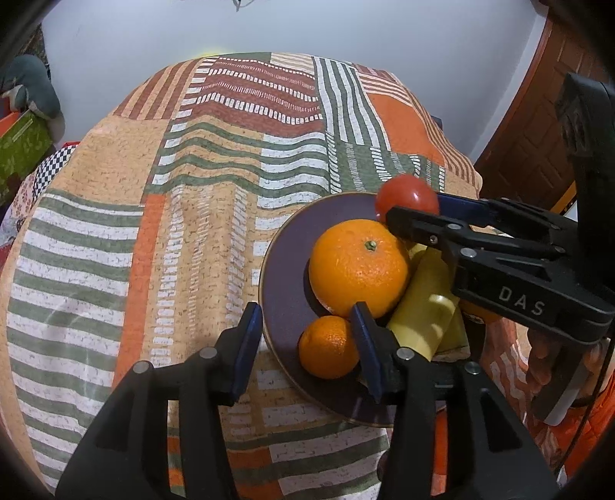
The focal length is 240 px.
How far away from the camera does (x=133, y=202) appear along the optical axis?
0.171 meters

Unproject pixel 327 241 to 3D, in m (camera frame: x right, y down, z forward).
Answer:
(0.011, -0.004, 0.140)

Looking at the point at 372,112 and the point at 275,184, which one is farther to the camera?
the point at 372,112

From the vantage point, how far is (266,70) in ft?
0.973

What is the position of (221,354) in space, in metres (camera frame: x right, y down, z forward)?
(-0.033, 0.040, 0.079)

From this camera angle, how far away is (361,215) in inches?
7.73

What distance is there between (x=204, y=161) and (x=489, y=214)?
241mm

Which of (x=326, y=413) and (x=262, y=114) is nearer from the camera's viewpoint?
(x=326, y=413)

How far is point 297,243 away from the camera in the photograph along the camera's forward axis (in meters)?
0.171

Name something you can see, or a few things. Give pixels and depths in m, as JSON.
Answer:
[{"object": "counter", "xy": [154, 231], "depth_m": 0.167}]

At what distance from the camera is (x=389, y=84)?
41.7 cm

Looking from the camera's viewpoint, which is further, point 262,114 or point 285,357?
point 262,114

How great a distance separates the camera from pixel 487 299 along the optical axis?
66mm

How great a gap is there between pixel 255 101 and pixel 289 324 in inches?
10.65

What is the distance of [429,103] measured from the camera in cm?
119.1

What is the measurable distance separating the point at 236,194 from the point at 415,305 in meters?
0.156

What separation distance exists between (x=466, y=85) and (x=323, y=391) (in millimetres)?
1883

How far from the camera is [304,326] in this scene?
0.144 metres
